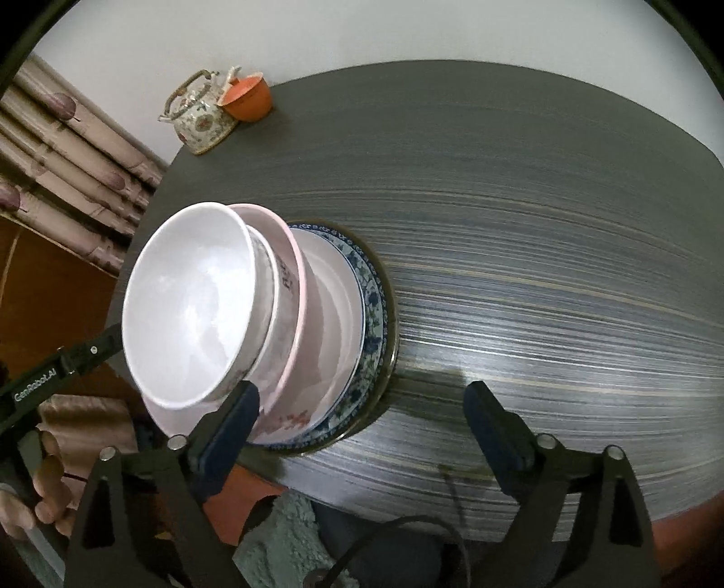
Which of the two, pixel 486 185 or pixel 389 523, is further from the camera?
pixel 486 185

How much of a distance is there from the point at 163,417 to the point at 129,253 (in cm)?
39.1

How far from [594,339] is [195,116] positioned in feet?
1.78

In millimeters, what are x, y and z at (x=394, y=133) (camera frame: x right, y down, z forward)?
(35, -188, 251)

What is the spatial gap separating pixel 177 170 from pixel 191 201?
0.13 m

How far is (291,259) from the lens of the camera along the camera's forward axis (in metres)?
0.14

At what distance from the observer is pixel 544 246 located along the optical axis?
7.27 inches

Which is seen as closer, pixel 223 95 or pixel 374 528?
pixel 374 528

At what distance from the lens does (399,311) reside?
20.4 cm

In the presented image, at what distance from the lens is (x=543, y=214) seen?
19.1cm

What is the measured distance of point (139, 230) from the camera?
13.99 inches

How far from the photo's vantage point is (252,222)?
143 millimetres

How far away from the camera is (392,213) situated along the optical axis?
22.7cm

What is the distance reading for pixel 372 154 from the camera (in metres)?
0.25

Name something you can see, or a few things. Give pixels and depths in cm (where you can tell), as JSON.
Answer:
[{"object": "blue patterned plate", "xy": [370, 317], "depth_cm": 18.4}, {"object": "grey-green cloth", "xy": [280, 543]}]

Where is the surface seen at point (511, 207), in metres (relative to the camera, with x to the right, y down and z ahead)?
(0.126, -0.087, 0.200)

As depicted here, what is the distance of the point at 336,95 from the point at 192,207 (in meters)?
0.30

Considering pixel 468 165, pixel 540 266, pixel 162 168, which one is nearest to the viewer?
pixel 540 266
